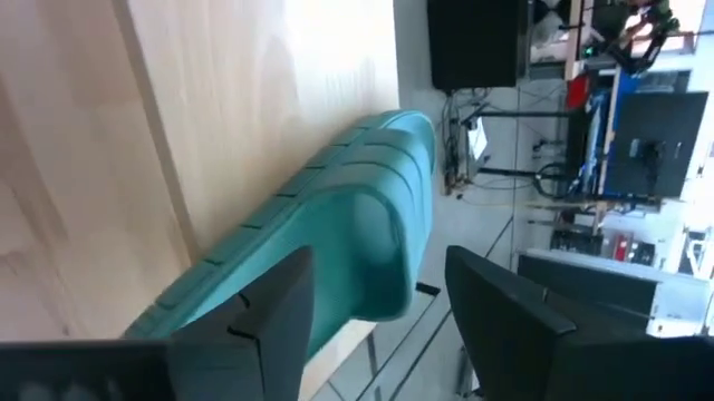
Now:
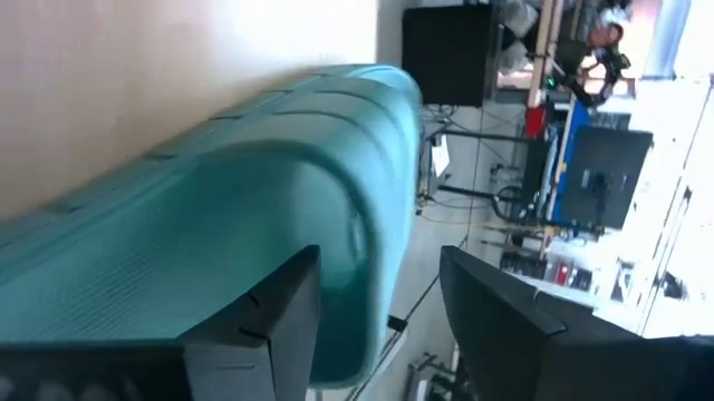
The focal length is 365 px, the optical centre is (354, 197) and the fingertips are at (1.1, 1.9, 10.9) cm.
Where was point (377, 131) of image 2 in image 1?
[401, 169]
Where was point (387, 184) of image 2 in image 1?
[410, 200]
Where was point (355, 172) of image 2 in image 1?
[389, 197]
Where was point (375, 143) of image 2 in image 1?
[401, 177]
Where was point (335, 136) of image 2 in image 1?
[376, 177]
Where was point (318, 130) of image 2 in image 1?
[367, 174]
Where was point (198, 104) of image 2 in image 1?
[297, 155]
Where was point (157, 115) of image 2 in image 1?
[280, 167]
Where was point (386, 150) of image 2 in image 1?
[407, 181]
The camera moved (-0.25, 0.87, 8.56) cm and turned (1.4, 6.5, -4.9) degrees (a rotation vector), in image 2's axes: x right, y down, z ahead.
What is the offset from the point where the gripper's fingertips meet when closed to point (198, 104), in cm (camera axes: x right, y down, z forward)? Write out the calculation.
Match in image 1: (297, 155)
Lens distortion: small
With the camera's turn undone = (297, 155) rotated by (-1.4, -6.5, 4.9) degrees = (257, 157)
Disparity in x = 257 − 198 = 59 px
Pixels from centre = 257 − 354 = -97 px
Depth = (focal length × move right − pixels from centre × move ahead) ÷ disparity = (365 × (-0.25) − (-97) × 8.56) ÷ 59 = (-91.25 − (-830.32)) ÷ 59 = 739.07 ÷ 59 = 12.5 cm
Right of the camera = (x − centre x) × depth ÷ focal length = (198 − 354) × 12.5 ÷ 365 = -5.3 cm
Down from the camera = (y − centre y) × depth ÷ focal length = (104 − 197) × 12.5 ÷ 365 = -3.2 cm
Offset = (right, down, depth) − fingertips = (-5.3, -3.2, 12.5) − (1.1, 1.9, 10.9) = (-6.4, -5.1, 1.6) cm
Is that point where the fingertips would close? no
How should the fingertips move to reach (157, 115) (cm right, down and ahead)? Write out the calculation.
Match in image 1: (280, 167)
Lens distortion: small
With the camera's turn undone = (280, 167) rotated by (-1.4, -6.5, 4.9) degrees = (238, 167)
Disparity in x = 238 − 157 = 81 px
Pixels from centre = 238 − 354 = -116 px
Depth = (focal length × move right − pixels from centre × move ahead) ÷ disparity = (365 × (-0.25) − (-116) × 8.56) ÷ 81 = (-91.25 − (-992.96)) ÷ 81 = 901.71 ÷ 81 = 11.1 cm
Right of the camera = (x − centre x) × depth ÷ focal length = (157 − 354) × 11.1 ÷ 365 = -6.0 cm
Down from the camera = (y − centre y) × depth ÷ focal length = (115 − 197) × 11.1 ÷ 365 = -2.5 cm
Offset = (right, down, depth) − fingertips = (-6.0, -2.5, 11.1) − (1.1, 1.9, 10.9) = (-7.1, -4.4, 0.2) cm
Is that point where the fingertips would close? no
